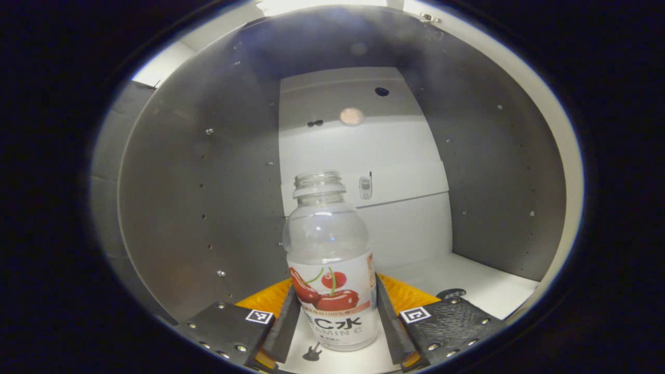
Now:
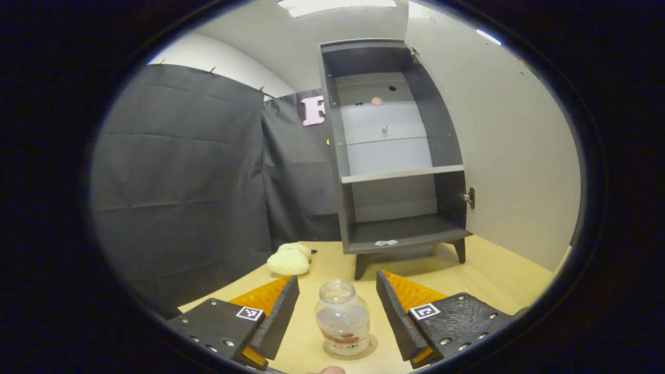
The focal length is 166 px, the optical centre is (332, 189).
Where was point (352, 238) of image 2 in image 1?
hidden
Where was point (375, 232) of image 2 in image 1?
hidden
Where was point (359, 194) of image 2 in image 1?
hidden
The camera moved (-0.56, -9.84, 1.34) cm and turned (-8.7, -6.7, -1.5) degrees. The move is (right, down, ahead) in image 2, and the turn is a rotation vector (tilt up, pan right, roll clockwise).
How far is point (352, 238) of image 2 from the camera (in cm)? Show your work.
In image 1: hidden, so can't triangulate
Estimated depth ≈ 47.9 cm
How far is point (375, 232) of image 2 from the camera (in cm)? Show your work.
In image 1: hidden, so can't triangulate
Estimated depth ≈ 49.9 cm
